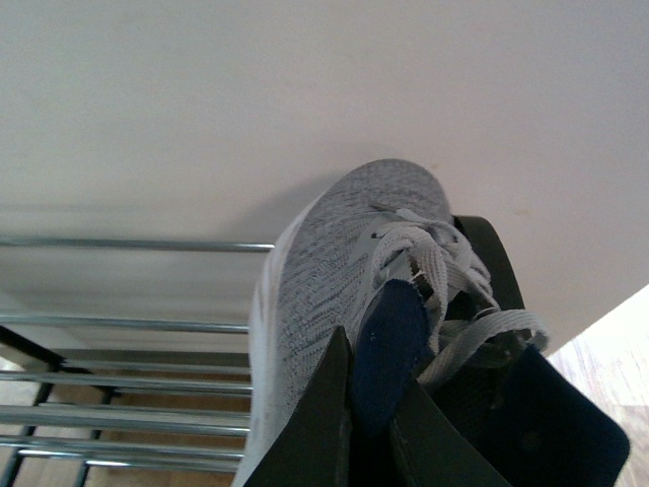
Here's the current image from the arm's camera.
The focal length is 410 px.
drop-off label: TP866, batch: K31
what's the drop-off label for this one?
TP866
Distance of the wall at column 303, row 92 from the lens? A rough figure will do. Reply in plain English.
The wall at column 303, row 92 is at a depth of 23 cm.
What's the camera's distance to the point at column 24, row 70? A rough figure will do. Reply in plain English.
In this image, the depth of the point at column 24, row 70 is roughly 22 cm.
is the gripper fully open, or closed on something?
closed on the shoe
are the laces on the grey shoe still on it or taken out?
still on it
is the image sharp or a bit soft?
a bit soft
